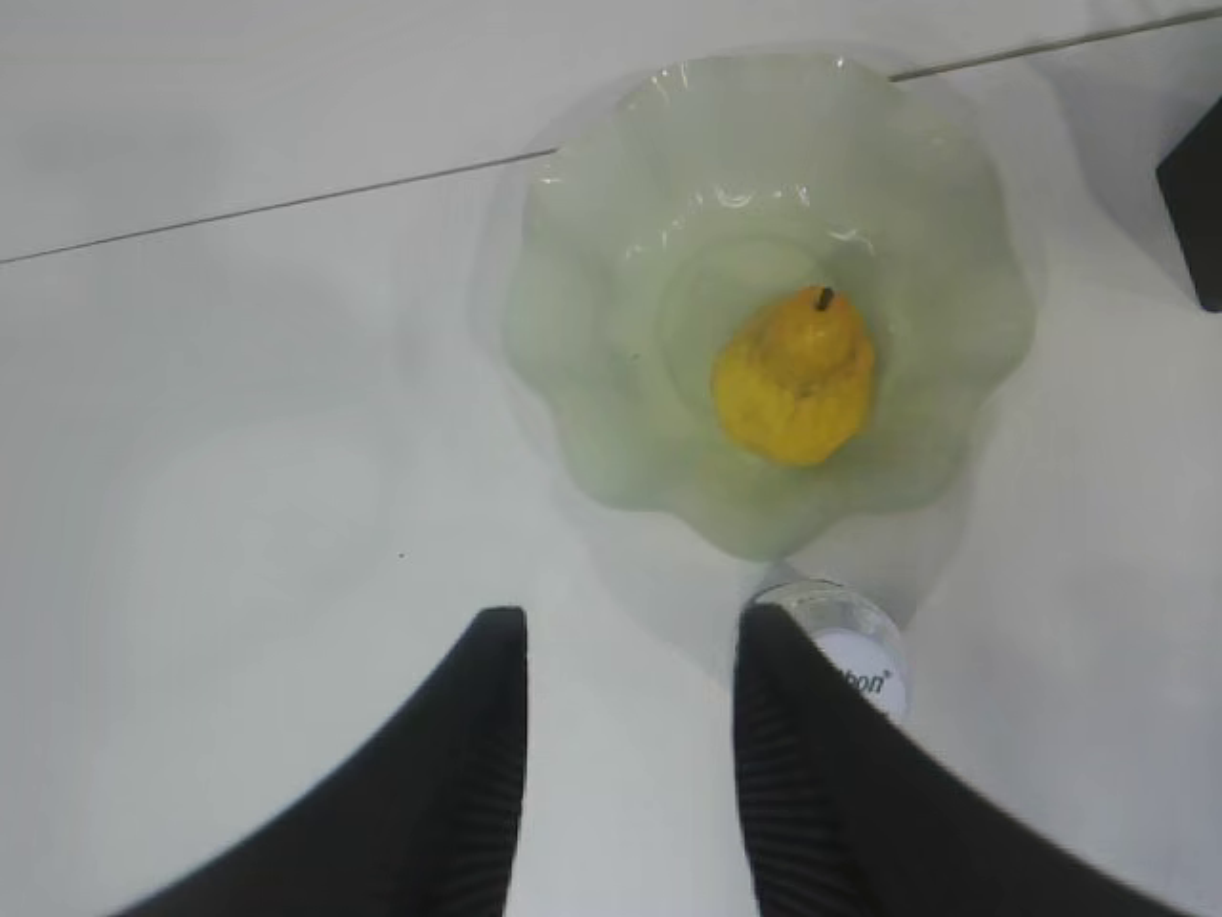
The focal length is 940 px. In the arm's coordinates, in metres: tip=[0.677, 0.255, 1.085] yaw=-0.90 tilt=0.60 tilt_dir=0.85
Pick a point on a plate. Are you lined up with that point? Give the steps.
Plate: at (571, 308)
Where the gripper would land, going straight down: (700, 651)
Gap right in the picture ≈ -0.056 m
Gap up in the picture ≈ 0.152 m
Picture right, in the arm's axes = (cos(yaw), sin(yaw)) = (cos(-0.90), sin(-0.90)) = (0.622, -0.783)
Picture up, in the arm's axes = (-sin(yaw), cos(yaw)) = (0.783, 0.622)
Move = gap right · picture right + gap up · picture up = -0.056 · (0.622, -0.783) + 0.152 · (0.783, 0.622) = (0.084, 0.138) m
Goal = tip + move = (0.677, 0.255) + (0.084, 0.138) = (0.761, 0.393) m
Length of the move = √(0.084² + 0.138²) = 0.162 m
Lined up (within 0.02 m)? 0.162 ≥ 0.02, so no
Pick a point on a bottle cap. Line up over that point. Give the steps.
Bottle cap: at (856, 652)
Where the gripper would land, going straight down: (700, 651)
Gap right in the picture ≈ 0.045 m
Gap up in the picture ≈ 0.002 m
Picture right, in the arm's axes = (cos(yaw), sin(yaw)) = (cos(-0.90), sin(-0.90)) = (0.622, -0.783)
Picture up, in the arm's axes = (-sin(yaw), cos(yaw)) = (0.783, 0.622)
Move = gap right · picture right + gap up · picture up = 0.045 · (0.622, -0.783) + 0.002 · (0.783, 0.622) = (0.030, -0.034) m
Goal = tip + move = (0.677, 0.255) + (0.030, -0.034) = (0.707, 0.221) m
Length of the move = √(0.030² + (-0.034)²) = 0.045 m
Lined up already (within 0.02 m)? 0.045 ≥ 0.02, so no
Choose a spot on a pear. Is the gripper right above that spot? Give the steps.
Pear: at (793, 379)
Where the gripper would land, going straight down: (700, 651)
Gap right in the picture ≈ 0.039 m
Gap up in the picture ≈ 0.104 m
Picture right, in the arm's axes = (cos(yaw), sin(yaw)) = (cos(-0.90), sin(-0.90)) = (0.622, -0.783)
Picture up, in the arm's axes = (-sin(yaw), cos(yaw)) = (0.783, 0.622)
Move = gap right · picture right + gap up · picture up = 0.039 · (0.622, -0.783) + 0.104 · (0.783, 0.622) = (0.106, 0.034) m
Goal = tip + move = (0.677, 0.255) + (0.106, 0.034) = (0.783, 0.289) m
Length of the move = √(0.106² + 0.034²) = 0.111 m
Lined up (within 0.02 m)? 0.111 ≥ 0.02, so no
